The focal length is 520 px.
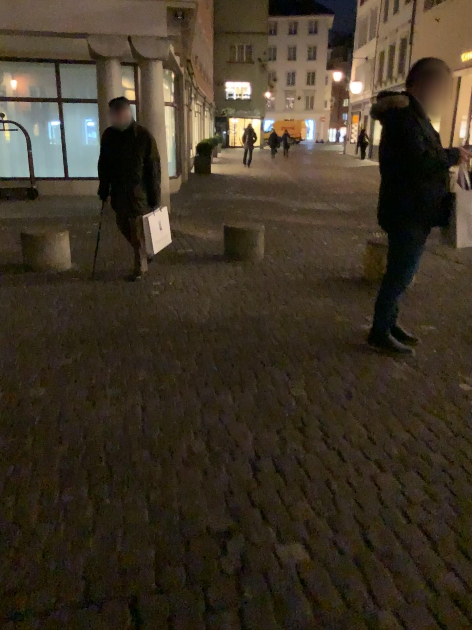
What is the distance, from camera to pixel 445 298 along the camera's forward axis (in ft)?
14.9

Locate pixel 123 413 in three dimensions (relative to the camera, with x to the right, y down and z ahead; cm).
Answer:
(-56, 53, 260)

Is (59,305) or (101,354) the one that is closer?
(101,354)

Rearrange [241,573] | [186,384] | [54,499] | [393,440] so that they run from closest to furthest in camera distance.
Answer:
[241,573]
[54,499]
[393,440]
[186,384]

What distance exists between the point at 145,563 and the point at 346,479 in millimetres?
871

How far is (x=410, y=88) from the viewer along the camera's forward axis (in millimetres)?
3088

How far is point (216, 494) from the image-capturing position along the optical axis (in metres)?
2.00

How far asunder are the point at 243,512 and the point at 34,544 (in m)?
0.72

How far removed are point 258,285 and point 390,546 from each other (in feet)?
11.1

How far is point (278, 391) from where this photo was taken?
285 centimetres

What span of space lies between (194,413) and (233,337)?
3.62 ft

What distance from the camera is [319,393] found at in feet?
9.28

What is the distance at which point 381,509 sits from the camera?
193 centimetres

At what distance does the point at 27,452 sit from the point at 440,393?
2110 mm

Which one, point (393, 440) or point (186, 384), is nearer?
point (393, 440)

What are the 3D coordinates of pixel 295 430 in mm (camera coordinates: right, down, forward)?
(285, 581, 2459)

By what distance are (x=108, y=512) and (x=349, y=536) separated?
87 cm

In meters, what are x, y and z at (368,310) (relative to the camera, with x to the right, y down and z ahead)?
(1.11, 0.02, 4.31)

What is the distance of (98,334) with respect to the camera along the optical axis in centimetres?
369

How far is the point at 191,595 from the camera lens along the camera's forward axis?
1.54m

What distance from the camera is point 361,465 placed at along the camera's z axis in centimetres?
220

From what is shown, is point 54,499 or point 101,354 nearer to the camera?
point 54,499

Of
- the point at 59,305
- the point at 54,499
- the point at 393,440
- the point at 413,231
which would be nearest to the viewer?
the point at 54,499
